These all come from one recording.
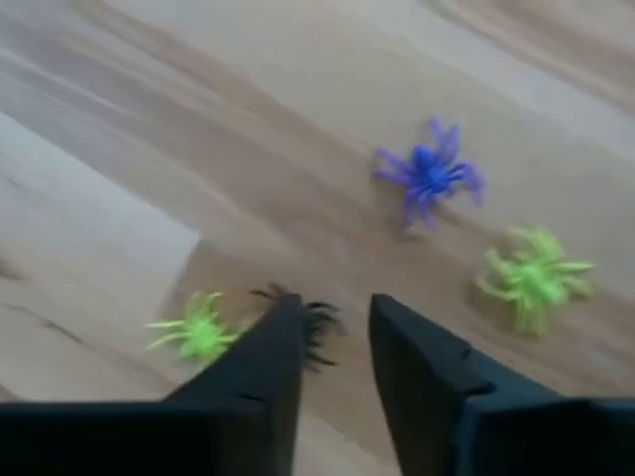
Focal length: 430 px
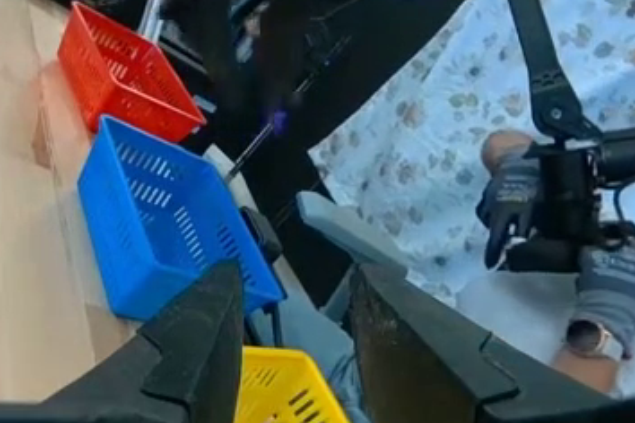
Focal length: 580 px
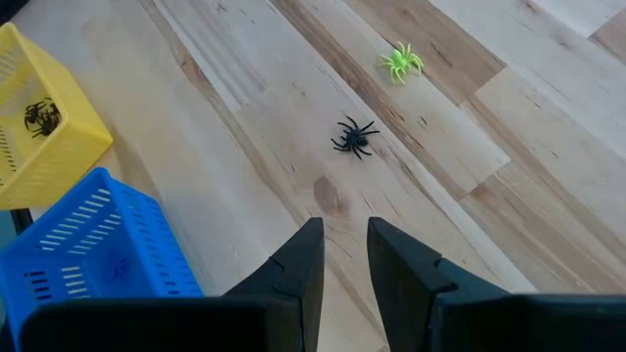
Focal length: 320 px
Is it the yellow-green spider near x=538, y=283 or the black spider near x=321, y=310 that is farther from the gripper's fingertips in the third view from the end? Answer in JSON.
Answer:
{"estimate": "yellow-green spider"}
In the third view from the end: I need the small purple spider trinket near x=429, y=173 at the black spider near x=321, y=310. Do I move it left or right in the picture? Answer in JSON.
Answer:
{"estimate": "left"}
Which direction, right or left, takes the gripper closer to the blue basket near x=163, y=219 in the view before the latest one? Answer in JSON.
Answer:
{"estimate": "left"}
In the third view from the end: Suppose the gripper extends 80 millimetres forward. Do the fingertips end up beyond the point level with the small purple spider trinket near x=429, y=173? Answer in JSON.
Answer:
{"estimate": true}
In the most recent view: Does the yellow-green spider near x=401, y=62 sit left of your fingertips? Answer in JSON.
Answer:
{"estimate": false}
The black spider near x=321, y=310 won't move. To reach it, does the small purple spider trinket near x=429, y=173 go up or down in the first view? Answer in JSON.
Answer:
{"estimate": "down"}
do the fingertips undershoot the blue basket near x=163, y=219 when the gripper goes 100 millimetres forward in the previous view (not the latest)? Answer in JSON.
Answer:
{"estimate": true}
